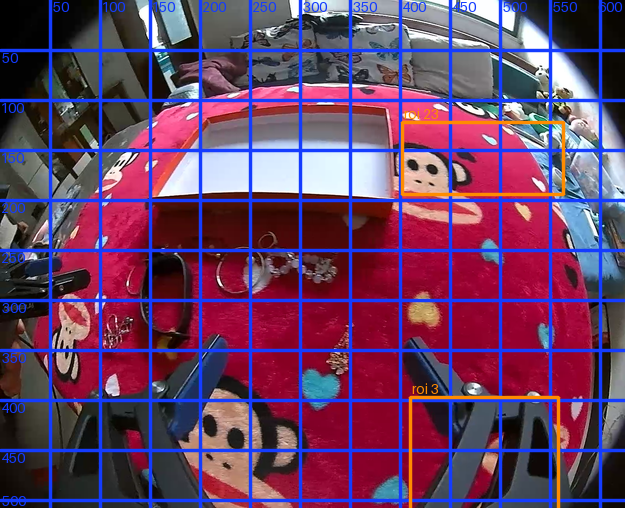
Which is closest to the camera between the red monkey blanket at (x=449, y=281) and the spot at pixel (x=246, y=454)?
spot at pixel (x=246, y=454)
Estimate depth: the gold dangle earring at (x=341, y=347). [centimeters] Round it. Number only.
18
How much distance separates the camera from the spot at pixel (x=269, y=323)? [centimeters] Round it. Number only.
19
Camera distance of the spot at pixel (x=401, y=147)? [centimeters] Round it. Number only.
28
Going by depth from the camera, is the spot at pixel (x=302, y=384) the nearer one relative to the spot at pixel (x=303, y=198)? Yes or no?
Yes.
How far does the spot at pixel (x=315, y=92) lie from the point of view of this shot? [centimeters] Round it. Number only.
38
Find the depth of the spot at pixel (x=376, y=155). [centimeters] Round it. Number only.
27
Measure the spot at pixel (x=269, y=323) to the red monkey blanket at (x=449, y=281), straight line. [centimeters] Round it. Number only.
16
